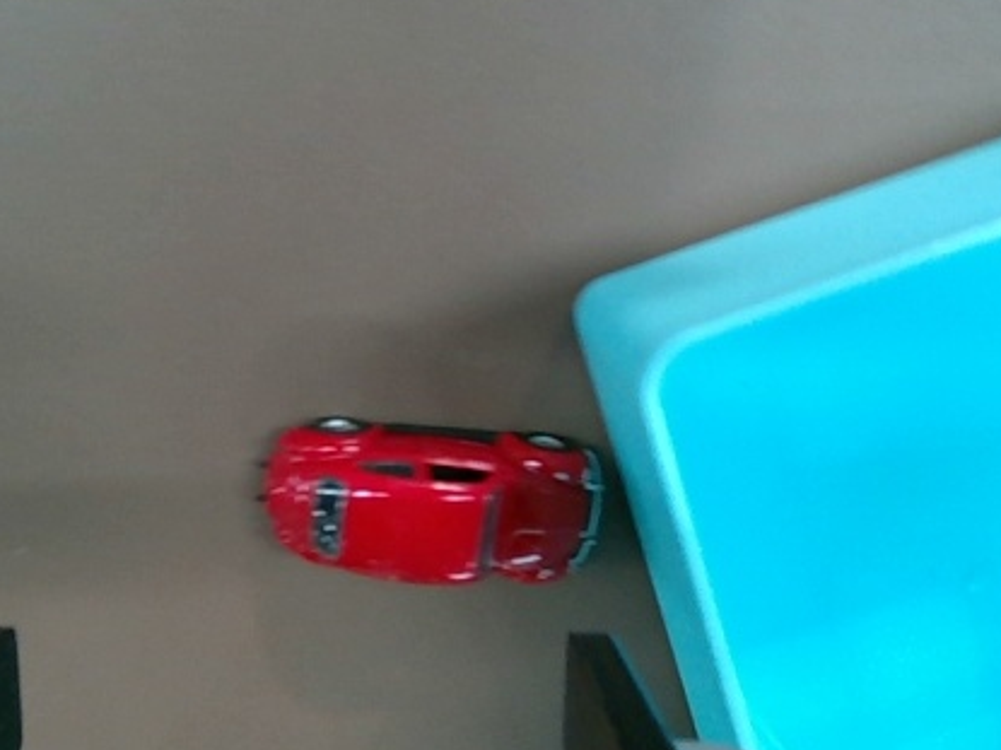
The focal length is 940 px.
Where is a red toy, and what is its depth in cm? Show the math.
Position in the image: (396, 502)
Edge pixels: (266, 491), (598, 516)
Size in the image = √((598 − 266)² + (516 − 491)²) = 333 px
True size ≈ 10.9 cm
Depth = focal length × true size / size in the image = 940 × 10.9 / 333 = 30.8 cm
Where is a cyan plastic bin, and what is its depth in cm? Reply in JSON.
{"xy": [864, 394], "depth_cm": 31.8}
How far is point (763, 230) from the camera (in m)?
0.294
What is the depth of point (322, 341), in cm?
30.6
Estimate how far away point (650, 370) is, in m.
0.216
